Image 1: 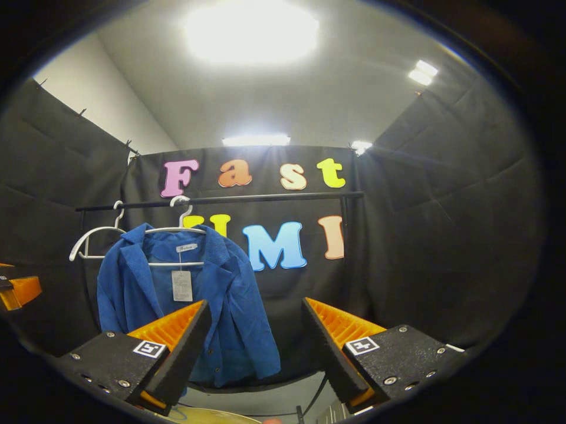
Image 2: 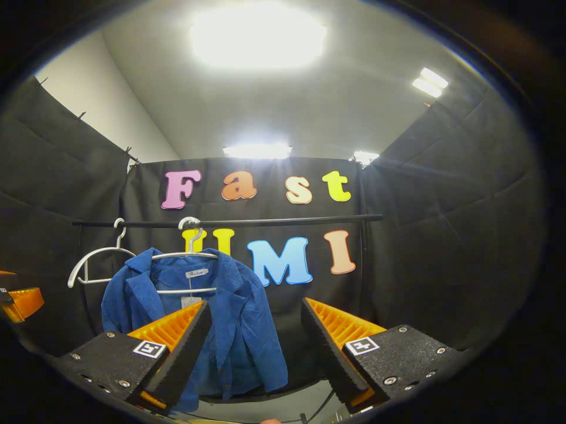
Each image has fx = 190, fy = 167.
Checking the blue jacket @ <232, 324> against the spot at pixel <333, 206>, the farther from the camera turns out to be the spot at pixel <333, 206>.
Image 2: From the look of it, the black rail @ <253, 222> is 40.2 centimetres from the camera.
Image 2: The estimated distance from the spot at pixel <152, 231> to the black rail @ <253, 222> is 96.1 centimetres.
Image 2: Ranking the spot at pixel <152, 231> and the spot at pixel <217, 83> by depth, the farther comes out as the spot at pixel <217, 83>.
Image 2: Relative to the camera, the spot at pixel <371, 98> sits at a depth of 184.2 centimetres.
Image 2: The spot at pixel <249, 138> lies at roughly 277.7 centimetres from the camera.
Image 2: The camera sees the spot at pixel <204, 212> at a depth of 111.2 centimetres.
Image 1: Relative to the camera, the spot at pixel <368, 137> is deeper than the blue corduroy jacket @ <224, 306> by 245.7 centimetres.
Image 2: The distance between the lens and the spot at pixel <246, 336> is 37.1 centimetres.
